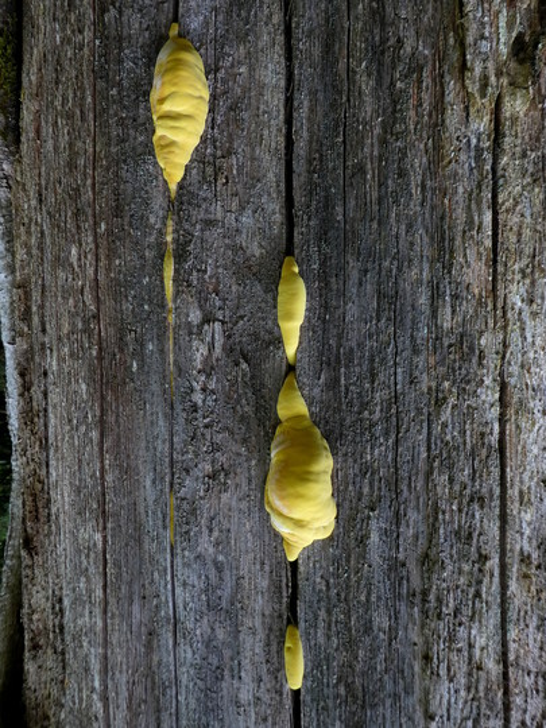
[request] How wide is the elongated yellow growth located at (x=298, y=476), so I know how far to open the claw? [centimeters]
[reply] 2.7 centimeters
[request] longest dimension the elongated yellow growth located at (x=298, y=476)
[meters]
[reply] 0.080 meters
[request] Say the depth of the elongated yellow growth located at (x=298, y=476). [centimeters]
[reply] 23.0 centimeters
